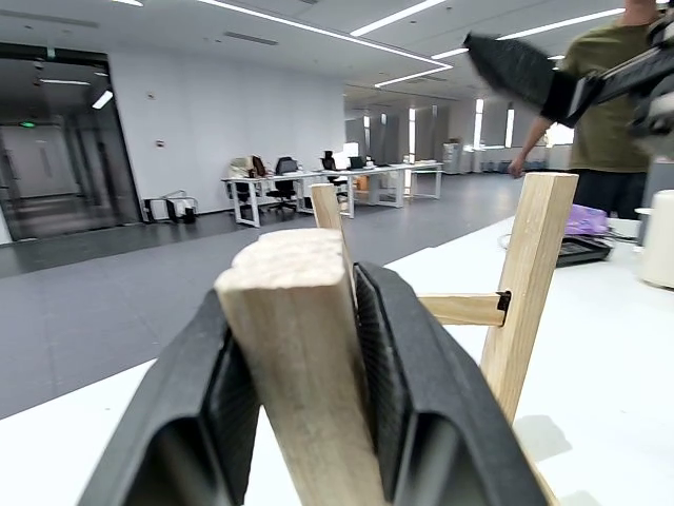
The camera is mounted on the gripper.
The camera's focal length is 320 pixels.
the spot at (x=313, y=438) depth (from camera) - 76 millimeters
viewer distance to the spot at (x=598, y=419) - 305 millimeters
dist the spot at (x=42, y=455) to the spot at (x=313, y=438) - 365 millimeters
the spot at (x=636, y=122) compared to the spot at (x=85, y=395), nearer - the spot at (x=636, y=122)
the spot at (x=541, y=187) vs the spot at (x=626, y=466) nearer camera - the spot at (x=541, y=187)
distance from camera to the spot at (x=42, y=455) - 289 millimeters
